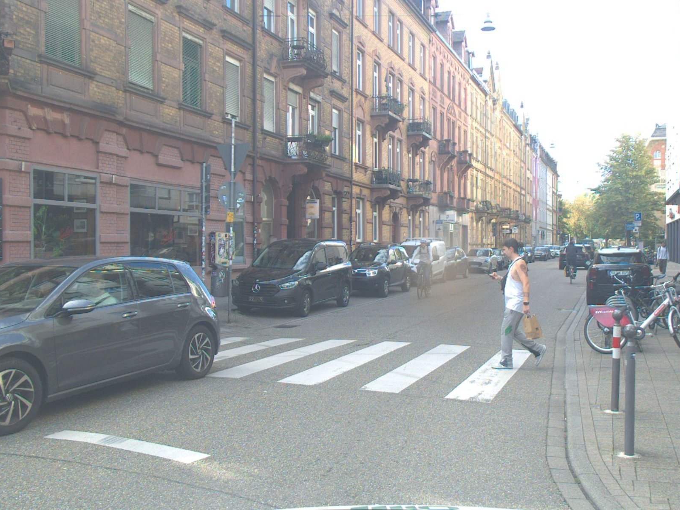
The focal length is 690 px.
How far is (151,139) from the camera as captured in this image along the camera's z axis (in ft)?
61.6

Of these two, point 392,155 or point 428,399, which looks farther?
point 392,155

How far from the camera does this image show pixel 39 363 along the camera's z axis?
19.9 feet

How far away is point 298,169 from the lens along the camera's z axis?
25740 mm

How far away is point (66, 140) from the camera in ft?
52.2

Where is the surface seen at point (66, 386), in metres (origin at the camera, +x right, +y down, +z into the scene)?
(-2.45, 1.12, 6.25)

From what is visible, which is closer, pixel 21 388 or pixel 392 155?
pixel 21 388

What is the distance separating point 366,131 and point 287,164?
9897mm

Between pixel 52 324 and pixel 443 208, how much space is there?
4388cm

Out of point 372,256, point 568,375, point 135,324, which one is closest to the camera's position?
point 135,324

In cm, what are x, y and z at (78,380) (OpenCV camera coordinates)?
(-241, 110, 645)

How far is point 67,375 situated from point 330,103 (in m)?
25.1

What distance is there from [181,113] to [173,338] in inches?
533

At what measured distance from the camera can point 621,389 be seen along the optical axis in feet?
24.3

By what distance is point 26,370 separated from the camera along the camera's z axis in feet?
19.4

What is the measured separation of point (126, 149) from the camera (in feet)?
58.7

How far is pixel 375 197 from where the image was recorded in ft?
116

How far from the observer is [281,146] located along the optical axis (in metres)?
25.6

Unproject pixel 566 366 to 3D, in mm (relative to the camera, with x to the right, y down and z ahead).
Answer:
(3106, 1458, 9310)

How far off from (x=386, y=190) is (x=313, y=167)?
8838 mm

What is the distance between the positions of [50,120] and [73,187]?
2235 millimetres

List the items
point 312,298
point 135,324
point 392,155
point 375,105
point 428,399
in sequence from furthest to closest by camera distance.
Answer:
point 392,155 > point 375,105 > point 312,298 > point 428,399 > point 135,324

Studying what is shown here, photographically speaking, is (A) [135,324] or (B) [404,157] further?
(B) [404,157]
